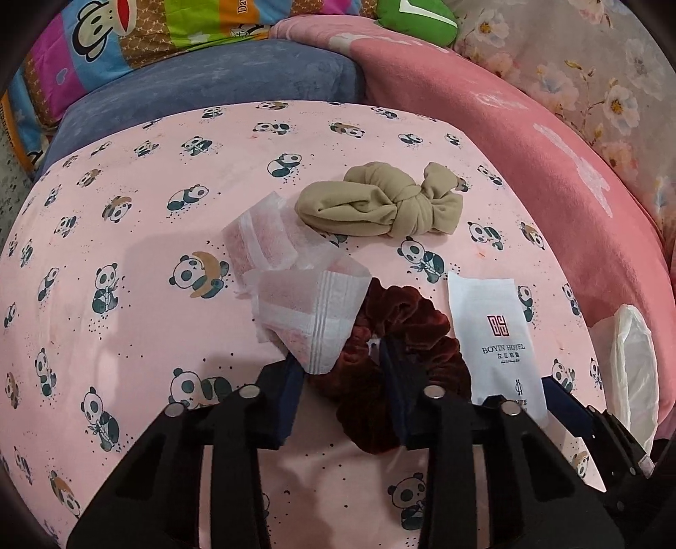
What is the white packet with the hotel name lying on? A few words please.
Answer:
The pink panda-print cloth
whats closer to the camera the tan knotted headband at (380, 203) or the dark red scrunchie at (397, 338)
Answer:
the dark red scrunchie
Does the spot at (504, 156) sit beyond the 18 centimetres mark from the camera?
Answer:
yes
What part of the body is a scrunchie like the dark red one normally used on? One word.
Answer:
Hair
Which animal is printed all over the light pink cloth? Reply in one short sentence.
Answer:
The cloth is printed with pandas.
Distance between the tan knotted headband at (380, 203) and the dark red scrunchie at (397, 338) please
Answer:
about 7.3 centimetres
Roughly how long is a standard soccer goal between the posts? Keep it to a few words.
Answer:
About 7.3 metres
